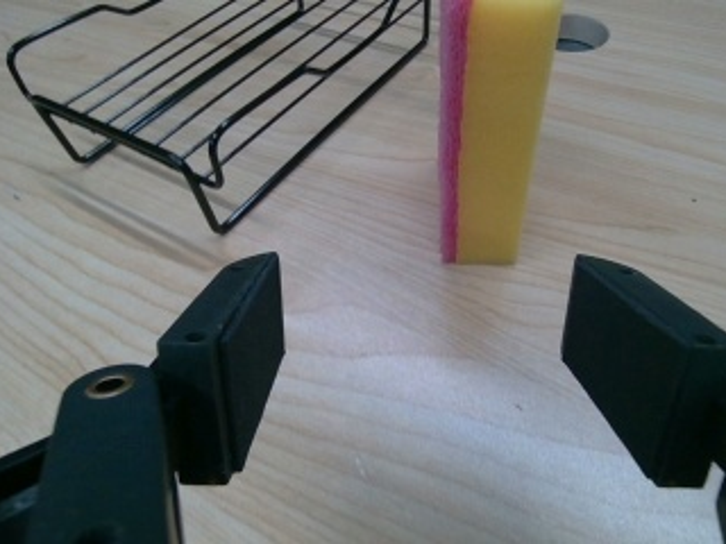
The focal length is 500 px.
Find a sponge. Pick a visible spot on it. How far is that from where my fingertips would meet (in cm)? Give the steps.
Where the fingertips would meet: pixel (423, 300), depth ≈ 11.2 cm
Sponge: pixel (497, 32), depth ≈ 12.9 cm
Ahead = object depth - fingertip depth = 12.9 - 11.2 = 1.7 cm
Right of the fingertips ≈ 2.1 cm
Down from the fingertips ≈ -6.9 cm
Distance = sqrt(ahead^2 + right^2 + down^2) = sqrt(1.7^2 + 2.1^2 + (-6.9)^2) = 7.4 cm
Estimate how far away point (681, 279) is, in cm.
19.8
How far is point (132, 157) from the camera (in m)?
0.273
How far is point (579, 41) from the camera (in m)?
0.336
